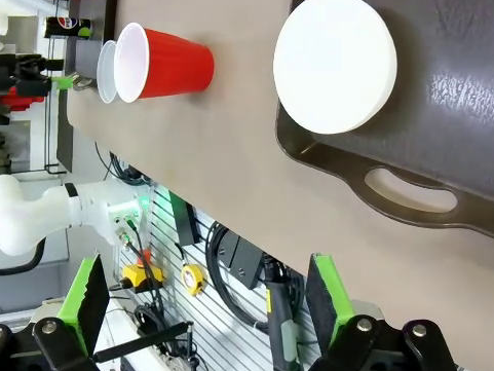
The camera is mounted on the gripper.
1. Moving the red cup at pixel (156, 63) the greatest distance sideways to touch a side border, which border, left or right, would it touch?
Right.
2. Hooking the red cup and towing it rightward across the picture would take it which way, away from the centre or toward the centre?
Toward the centre.
